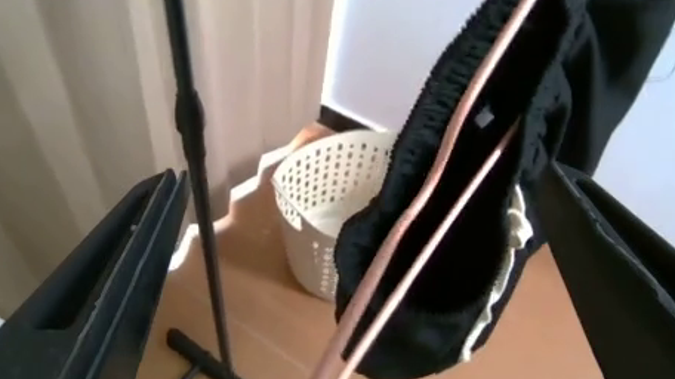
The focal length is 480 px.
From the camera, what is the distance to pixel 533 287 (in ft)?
4.76

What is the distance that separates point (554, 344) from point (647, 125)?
2.056ft

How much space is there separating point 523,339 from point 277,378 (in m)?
0.69

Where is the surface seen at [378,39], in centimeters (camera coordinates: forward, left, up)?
(148.1, -12.3, 46.1)

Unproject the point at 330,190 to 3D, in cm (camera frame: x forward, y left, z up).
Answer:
(144.3, 2.2, -0.4)

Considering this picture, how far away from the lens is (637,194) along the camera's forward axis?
1300 millimetres

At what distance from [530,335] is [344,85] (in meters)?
0.98

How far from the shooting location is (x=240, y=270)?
1425mm

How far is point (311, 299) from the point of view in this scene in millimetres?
1365

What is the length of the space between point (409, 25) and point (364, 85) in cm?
26.8

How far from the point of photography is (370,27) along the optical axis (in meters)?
1.47

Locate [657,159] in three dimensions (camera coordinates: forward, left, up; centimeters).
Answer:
(121.5, -80.8, 7.6)

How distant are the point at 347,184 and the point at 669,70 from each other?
844 millimetres

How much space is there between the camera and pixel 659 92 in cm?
112.5

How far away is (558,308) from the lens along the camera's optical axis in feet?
4.61

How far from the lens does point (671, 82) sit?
3.611 ft

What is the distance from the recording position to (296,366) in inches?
47.88
